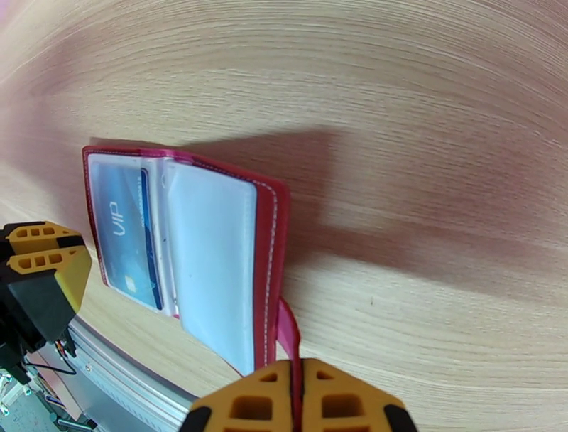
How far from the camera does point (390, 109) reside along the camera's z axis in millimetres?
99

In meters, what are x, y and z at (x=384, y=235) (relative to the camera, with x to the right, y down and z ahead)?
(0.036, 0.005, 0.116)

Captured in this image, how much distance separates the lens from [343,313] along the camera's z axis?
134 mm

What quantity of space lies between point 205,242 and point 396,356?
0.354 feet

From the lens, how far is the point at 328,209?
0.120 meters

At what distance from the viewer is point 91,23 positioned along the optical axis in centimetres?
12.7

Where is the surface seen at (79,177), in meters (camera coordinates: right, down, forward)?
(-0.155, -0.033, 0.171)

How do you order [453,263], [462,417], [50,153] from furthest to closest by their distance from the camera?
[50,153] → [462,417] → [453,263]

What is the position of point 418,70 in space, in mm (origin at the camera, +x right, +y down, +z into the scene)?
(45, -55, 91)

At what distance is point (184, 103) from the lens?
12.5 centimetres

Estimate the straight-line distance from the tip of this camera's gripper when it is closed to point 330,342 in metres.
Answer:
0.057

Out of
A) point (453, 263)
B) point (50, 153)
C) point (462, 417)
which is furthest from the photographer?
point (50, 153)

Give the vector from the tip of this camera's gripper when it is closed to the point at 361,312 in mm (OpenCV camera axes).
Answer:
(29, -8, 41)

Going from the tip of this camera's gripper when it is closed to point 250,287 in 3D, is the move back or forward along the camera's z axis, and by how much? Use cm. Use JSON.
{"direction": "forward", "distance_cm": 3.4}

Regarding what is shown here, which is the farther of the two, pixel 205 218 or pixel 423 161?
pixel 205 218

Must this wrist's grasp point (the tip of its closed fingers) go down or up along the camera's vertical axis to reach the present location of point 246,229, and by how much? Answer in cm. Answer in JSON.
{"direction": "up", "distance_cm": 4.7}

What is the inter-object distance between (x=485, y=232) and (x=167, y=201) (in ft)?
0.466

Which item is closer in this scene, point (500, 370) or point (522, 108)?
point (522, 108)

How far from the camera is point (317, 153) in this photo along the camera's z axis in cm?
11.4

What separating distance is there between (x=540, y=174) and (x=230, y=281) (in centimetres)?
14.0

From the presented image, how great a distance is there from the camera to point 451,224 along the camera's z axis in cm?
10.5

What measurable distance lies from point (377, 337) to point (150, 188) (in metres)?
0.133

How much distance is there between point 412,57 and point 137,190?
141 millimetres

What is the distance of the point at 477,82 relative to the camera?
0.276 feet

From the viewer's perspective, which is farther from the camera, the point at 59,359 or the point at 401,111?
the point at 59,359

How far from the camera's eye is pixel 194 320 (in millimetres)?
152
